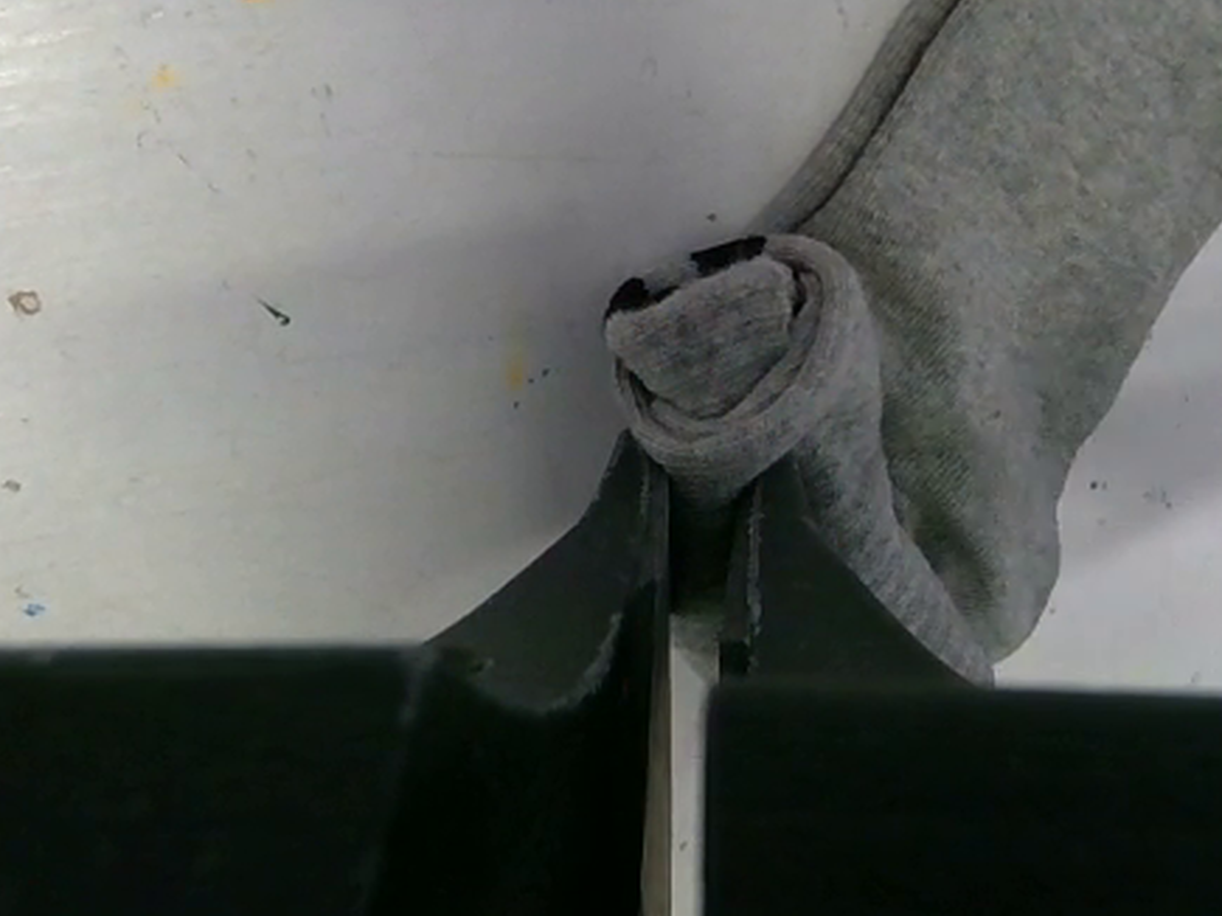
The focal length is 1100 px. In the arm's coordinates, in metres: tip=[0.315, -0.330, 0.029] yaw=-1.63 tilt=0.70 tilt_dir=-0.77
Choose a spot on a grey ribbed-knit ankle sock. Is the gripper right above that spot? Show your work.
Grey ribbed-knit ankle sock: pixel (1116, 49)
Going straight down, the gripper lands at: (666, 407)
Gap right in the image: about 0.076 m
Gap up in the image: about 0.049 m
Image right, in the arm's axes = (cos(yaw), sin(yaw)) = (cos(-1.63), sin(-1.63)) = (-0.059, -0.998)
Image up, in the arm's axes = (-sin(yaw), cos(yaw)) = (0.998, -0.059)
Move = gap right * image right + gap up * image up = 0.076 * (-0.059, -0.998) + 0.049 * (0.998, -0.059) = (0.044, -0.079) m
Goal = tip + move = (0.315, -0.330) + (0.044, -0.079) = (0.359, -0.409) m
Distance to move = sqrt(0.044^2 + (-0.079)^2) = 0.090 m
Lined up (within 0.02 m)? 0.090 >= 0.02, so no
